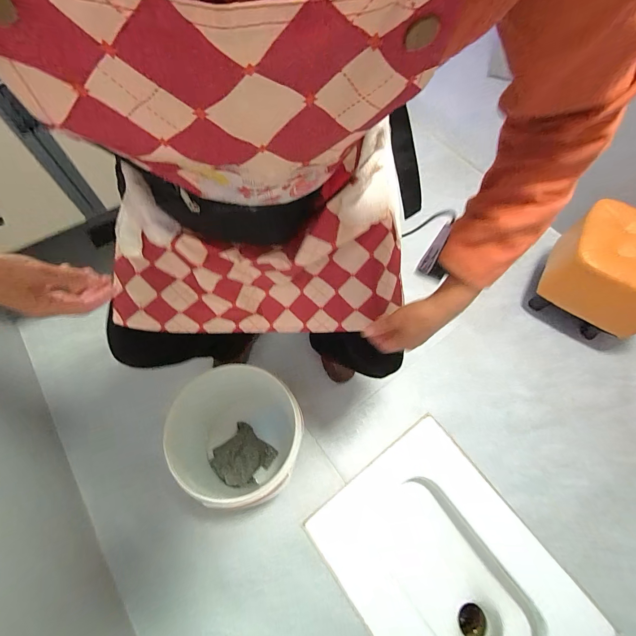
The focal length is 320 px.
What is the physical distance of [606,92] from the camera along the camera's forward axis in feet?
0.751

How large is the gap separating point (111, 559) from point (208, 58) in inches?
40.33

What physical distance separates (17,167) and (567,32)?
32.84 inches

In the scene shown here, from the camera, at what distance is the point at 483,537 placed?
815 millimetres

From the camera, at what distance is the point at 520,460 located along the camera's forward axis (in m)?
0.871

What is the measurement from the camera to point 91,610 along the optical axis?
0.672 m

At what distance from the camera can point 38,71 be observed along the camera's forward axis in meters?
0.148

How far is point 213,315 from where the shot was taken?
1.734 feet

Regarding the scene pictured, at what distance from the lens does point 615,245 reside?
2.894ft

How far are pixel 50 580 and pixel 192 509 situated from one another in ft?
0.922

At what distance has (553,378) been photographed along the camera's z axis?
0.994m

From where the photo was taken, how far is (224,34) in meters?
0.124

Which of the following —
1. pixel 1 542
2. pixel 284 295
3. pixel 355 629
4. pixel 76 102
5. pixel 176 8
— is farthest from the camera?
pixel 355 629

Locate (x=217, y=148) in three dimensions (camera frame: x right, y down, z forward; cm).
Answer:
(-6.1, -10.3, 19.3)

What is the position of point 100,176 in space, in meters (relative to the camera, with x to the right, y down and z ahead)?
(-0.493, -0.321, 0.716)

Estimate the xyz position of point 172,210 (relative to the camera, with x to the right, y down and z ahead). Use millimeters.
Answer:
(-193, -143, 421)

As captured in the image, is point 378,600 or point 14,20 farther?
point 378,600

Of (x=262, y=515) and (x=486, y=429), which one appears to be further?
(x=486, y=429)

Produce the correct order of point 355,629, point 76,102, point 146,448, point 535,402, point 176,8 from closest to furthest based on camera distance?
1. point 176,8
2. point 76,102
3. point 355,629
4. point 146,448
5. point 535,402

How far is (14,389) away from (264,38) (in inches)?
42.61

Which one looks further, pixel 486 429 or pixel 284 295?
pixel 486 429

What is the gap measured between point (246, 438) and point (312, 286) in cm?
53.7

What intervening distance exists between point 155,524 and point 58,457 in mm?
312
